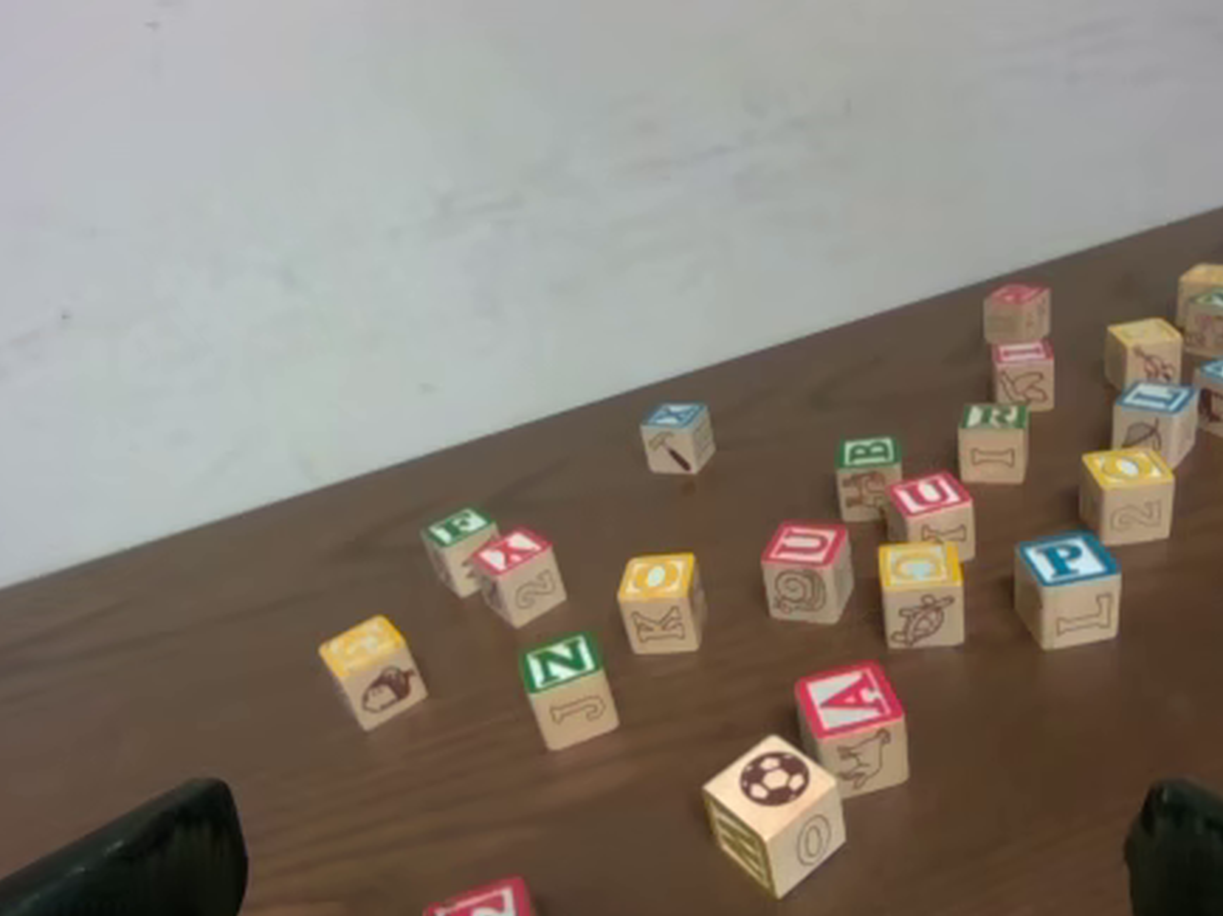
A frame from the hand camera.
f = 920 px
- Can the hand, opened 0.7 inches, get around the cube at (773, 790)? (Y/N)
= N
